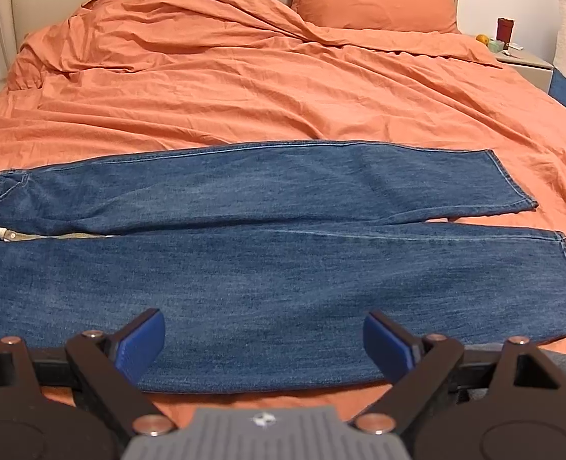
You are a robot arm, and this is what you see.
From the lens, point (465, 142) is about 0.605 m away.
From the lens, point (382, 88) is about 0.761 m away.
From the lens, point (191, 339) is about 0.335 m away.
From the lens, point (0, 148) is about 0.594 m away.
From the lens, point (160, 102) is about 0.715 m away.
